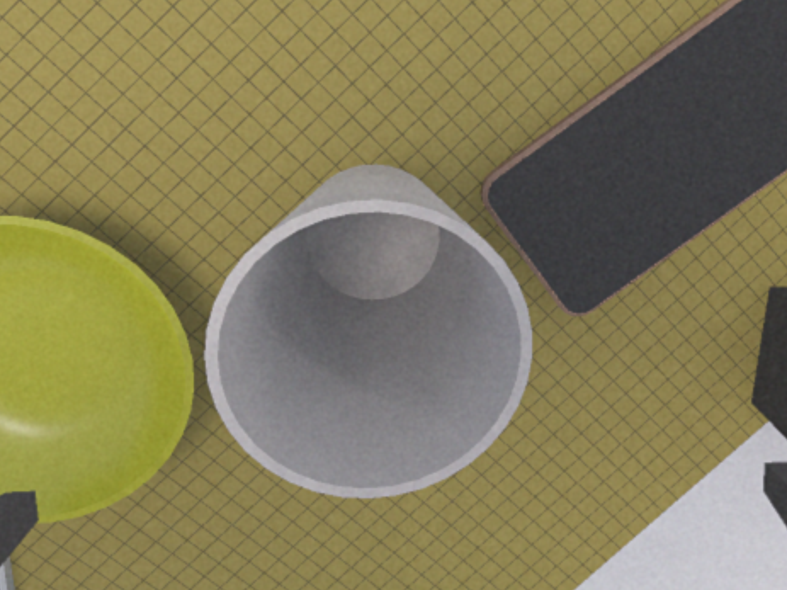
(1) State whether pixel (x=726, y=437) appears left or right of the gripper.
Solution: right
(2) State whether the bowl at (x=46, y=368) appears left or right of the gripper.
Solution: left
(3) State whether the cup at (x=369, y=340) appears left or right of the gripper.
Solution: left
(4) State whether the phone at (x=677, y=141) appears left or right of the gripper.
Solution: right
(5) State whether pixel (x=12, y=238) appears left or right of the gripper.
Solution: left
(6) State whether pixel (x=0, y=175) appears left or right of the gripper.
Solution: left
